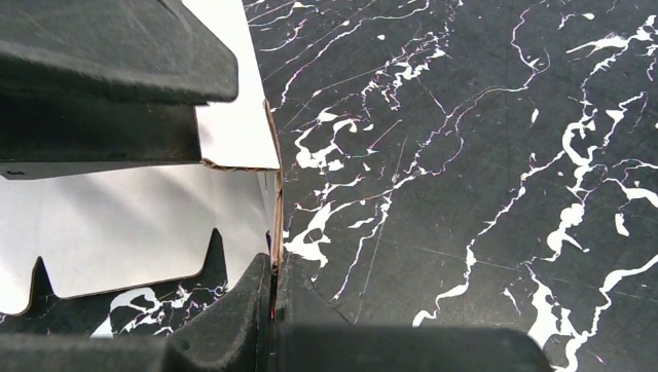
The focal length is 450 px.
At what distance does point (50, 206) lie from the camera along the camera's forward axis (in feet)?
0.679

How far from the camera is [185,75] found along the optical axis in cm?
10.1

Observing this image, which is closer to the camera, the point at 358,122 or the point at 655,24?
the point at 358,122

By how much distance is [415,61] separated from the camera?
0.268 meters

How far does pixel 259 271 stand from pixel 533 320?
0.389 feet

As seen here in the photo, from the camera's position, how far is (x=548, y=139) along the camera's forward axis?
0.755ft

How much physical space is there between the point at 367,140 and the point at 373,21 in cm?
10.0

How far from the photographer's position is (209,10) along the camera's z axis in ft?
0.545

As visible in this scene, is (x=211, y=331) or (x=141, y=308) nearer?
(x=211, y=331)

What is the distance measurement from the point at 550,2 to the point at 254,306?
0.955ft

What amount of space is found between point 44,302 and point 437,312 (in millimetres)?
170

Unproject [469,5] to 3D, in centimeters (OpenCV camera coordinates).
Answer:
(8.9, -11.5, 29.7)

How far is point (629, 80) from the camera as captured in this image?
252 mm

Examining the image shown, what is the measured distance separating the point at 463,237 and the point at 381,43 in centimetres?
13.8

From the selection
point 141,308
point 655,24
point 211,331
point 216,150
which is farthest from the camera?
point 655,24

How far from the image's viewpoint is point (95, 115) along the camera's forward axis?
139 mm

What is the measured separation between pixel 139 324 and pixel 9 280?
6.7 centimetres

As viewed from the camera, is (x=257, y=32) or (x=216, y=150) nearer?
(x=216, y=150)

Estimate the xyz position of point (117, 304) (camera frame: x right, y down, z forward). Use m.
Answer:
(-0.092, 0.052, 0.185)

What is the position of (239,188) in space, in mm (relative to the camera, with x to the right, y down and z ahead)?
(-44, 1, 216)

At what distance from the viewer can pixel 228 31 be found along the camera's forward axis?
0.161 meters

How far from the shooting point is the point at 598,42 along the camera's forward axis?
270 mm

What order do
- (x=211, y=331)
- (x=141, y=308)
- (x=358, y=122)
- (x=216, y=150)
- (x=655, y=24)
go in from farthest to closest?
(x=655, y=24) → (x=358, y=122) → (x=141, y=308) → (x=216, y=150) → (x=211, y=331)
